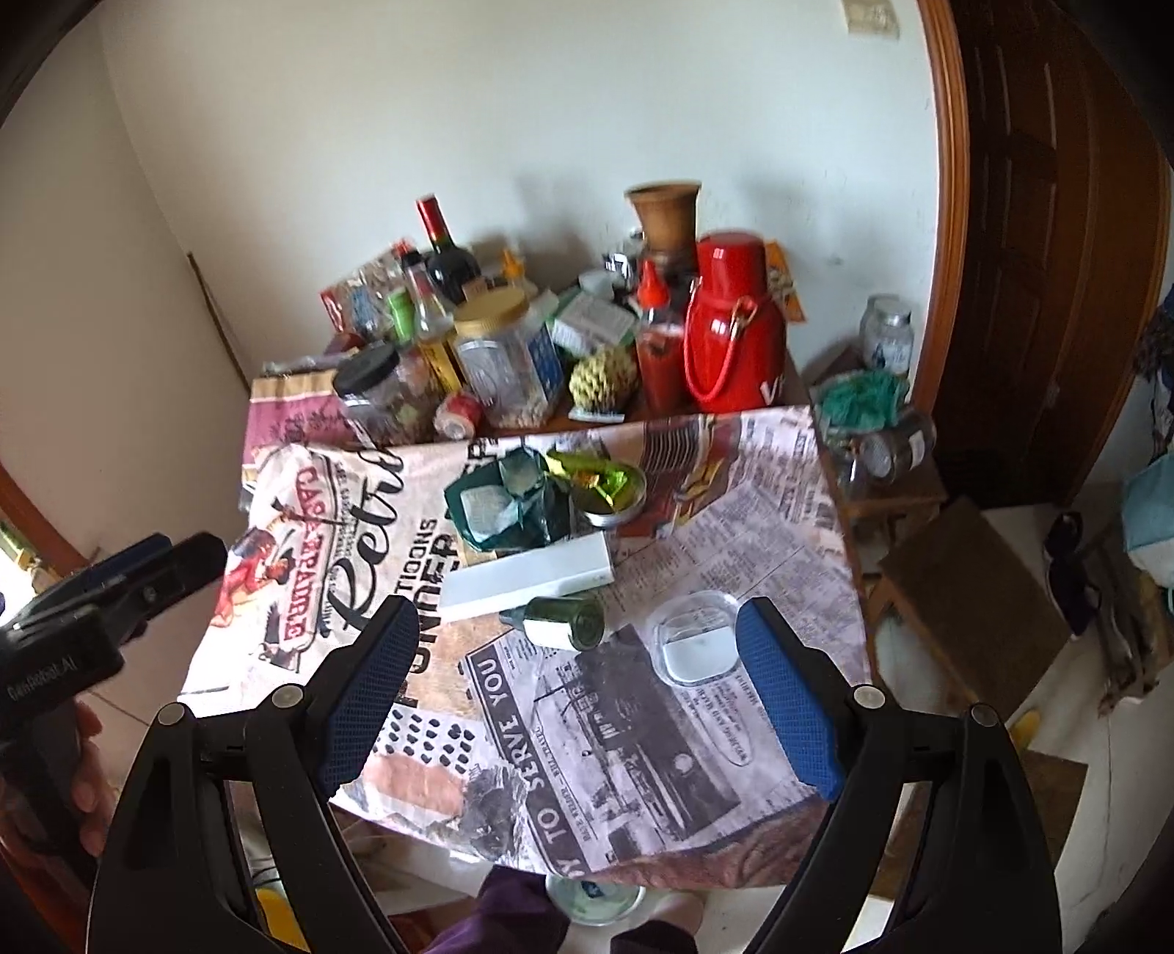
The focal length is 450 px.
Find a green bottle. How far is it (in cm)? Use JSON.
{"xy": [552, 621], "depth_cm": 31.4}
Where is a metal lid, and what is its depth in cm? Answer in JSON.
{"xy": [483, 316], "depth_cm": 46.5}
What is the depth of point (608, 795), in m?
0.257
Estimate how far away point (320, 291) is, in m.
0.765
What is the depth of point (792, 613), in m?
0.311
